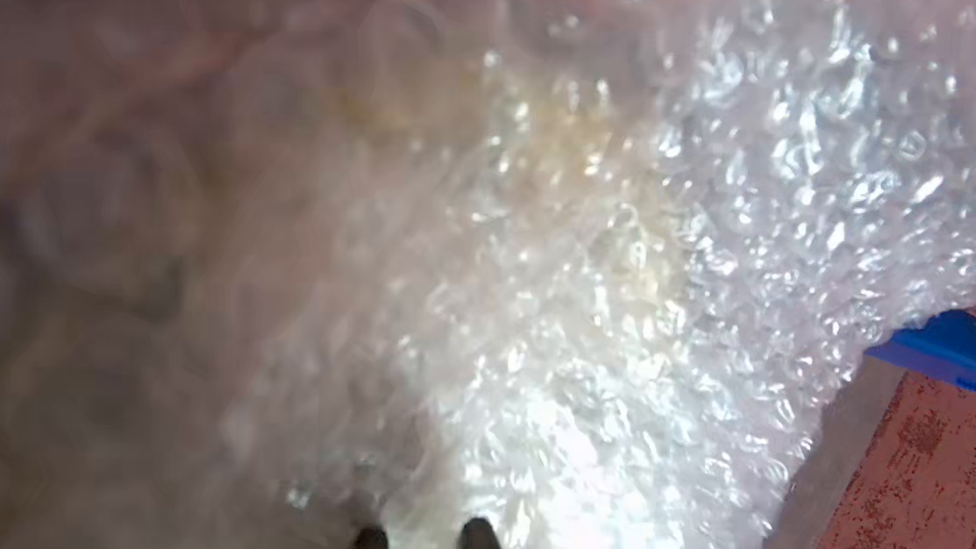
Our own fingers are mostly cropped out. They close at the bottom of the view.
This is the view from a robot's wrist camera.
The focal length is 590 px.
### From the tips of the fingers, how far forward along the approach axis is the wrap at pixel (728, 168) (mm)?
36 millimetres

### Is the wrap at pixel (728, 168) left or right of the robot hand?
Right

